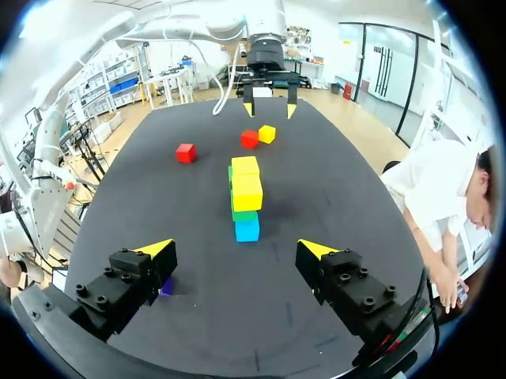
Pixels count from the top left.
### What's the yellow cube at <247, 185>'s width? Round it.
3 centimetres

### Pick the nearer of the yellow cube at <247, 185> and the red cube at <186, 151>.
The yellow cube

